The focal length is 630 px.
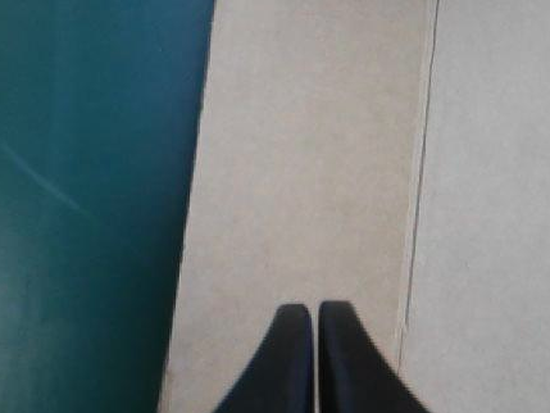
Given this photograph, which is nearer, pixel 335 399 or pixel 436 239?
pixel 335 399

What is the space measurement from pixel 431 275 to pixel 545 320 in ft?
0.18

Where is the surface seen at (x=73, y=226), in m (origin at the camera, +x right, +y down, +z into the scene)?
(-0.076, 0.007, 0.246)

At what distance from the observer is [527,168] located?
0.27 meters

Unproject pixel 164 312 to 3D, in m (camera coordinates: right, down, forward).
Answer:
(-0.042, 0.041, 0.249)

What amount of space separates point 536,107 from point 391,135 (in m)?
0.07

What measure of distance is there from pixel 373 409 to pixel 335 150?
7.30 inches

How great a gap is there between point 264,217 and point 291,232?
13 mm

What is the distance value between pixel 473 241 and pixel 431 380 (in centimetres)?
6.0

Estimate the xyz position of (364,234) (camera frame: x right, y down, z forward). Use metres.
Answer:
(0.037, 0.011, 0.259)

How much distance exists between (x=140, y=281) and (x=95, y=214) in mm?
31

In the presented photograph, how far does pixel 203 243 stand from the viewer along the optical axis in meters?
0.25

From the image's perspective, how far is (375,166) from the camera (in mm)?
261

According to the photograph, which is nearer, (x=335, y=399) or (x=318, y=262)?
(x=335, y=399)

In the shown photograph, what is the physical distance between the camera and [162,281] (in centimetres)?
24.9

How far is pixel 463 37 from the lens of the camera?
0.27 metres

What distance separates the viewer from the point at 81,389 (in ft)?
0.80

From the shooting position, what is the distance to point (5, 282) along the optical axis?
24.2 cm

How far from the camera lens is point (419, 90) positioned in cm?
26.5

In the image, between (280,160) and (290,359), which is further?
(280,160)

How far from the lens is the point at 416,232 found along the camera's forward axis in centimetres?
26.2
